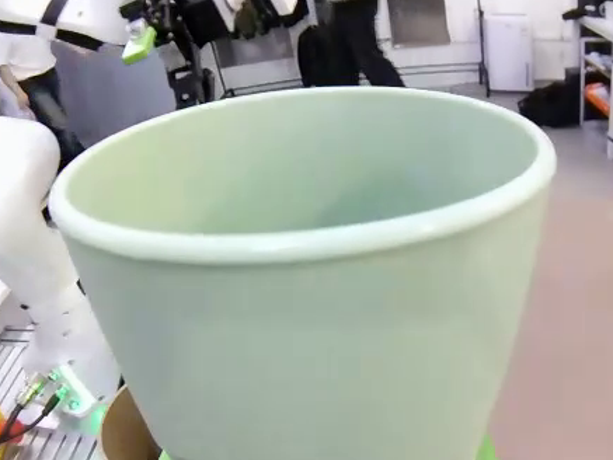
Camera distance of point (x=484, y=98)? Maybe 3.54 m.
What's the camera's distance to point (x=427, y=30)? Roughly 3.59 m.
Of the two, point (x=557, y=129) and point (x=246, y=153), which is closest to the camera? Point (x=246, y=153) is closest.
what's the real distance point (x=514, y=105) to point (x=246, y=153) I get 3.62 m.
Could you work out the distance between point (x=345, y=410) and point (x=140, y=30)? Approximately 0.40 m.
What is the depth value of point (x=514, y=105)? It's about 3.30 m away.
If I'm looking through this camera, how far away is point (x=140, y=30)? Looks like 0.39 m.
